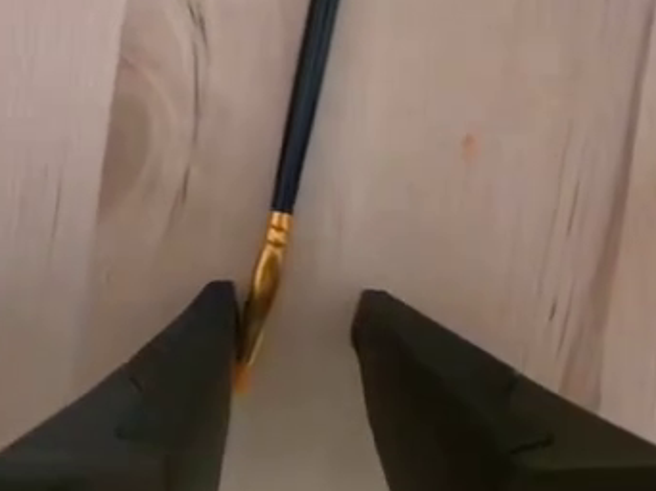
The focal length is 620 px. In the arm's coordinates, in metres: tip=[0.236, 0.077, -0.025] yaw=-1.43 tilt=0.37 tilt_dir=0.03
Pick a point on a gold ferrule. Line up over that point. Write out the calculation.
Gold ferrule: pixel (267, 265)
Spot straight below the gripper: (305, 355)
Error right in the picture ≈ -0.008 m
Error up in the picture ≈ 0.016 m
Picture right, in the arm's axes = (cos(yaw), sin(yaw)) = (cos(-1.43), sin(-1.43)) = (0.140, -0.990)
Picture up, in the arm's axes = (-sin(yaw), cos(yaw)) = (0.990, 0.140)
Move = error right × picture right + error up × picture up = -0.008 × (0.140, -0.990) + 0.016 × (0.990, 0.140) = (0.015, 0.010) m
New position = tip + move = (0.236, 0.077) + (0.015, 0.010) = (0.251, 0.087) m
Distance to move = √(0.015² + 0.010²) = 0.018 m
Lined up before moving (within 0.02 m)? 0.018 < 0.02, so yes
